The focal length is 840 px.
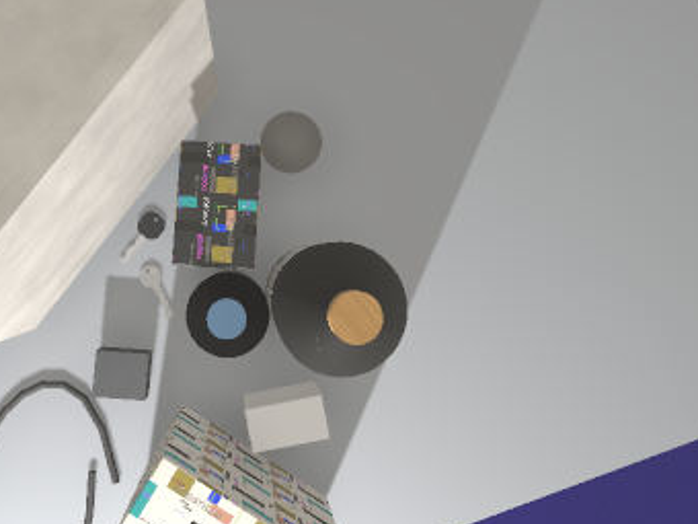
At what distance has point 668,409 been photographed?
84.0 cm

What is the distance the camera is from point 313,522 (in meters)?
0.682

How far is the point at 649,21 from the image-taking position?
836 mm

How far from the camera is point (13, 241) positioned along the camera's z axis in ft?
1.569

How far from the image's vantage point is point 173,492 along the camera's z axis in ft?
1.934

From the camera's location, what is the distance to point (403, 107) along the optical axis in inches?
31.79

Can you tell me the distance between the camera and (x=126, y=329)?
0.778 m

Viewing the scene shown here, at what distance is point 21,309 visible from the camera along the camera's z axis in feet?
2.110

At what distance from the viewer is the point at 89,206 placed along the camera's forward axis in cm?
60.4
